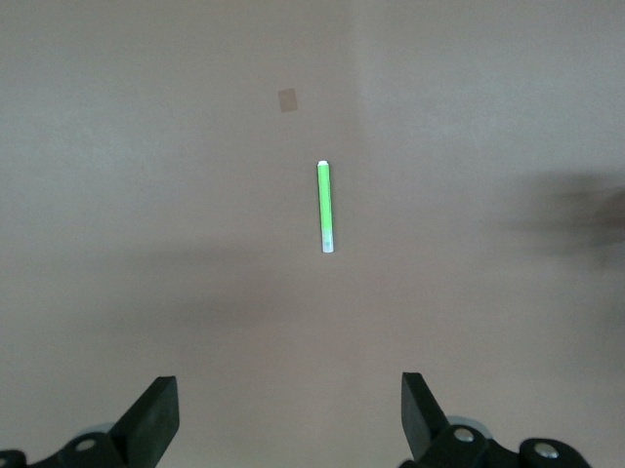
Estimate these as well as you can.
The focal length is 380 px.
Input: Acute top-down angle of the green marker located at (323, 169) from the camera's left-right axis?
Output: 86 degrees.
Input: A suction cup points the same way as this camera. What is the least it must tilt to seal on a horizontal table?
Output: 9 degrees.
